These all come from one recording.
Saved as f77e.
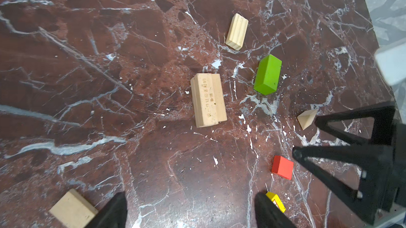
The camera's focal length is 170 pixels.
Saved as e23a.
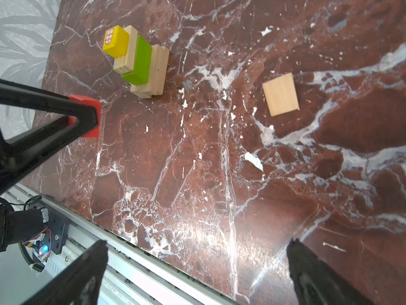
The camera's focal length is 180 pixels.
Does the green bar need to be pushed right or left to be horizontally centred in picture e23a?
right
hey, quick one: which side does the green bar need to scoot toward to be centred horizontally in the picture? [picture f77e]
left
